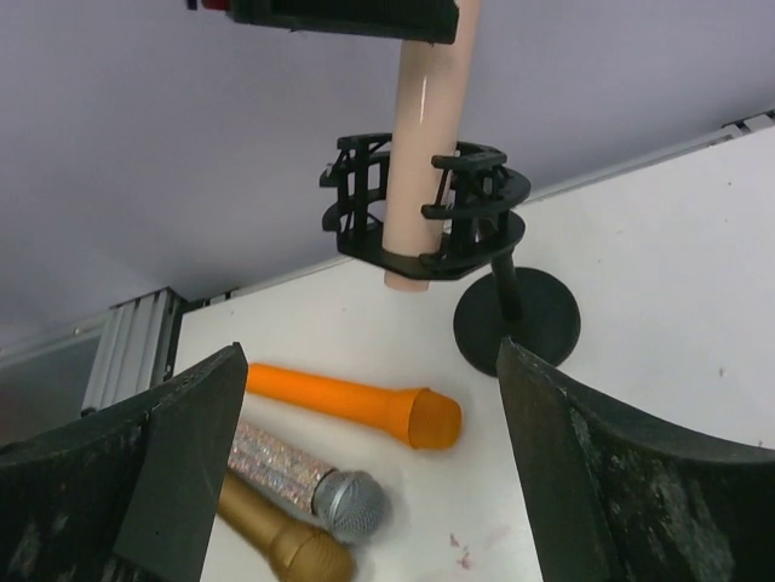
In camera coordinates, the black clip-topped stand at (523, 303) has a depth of 16.6 inches.
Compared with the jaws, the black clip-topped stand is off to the right.
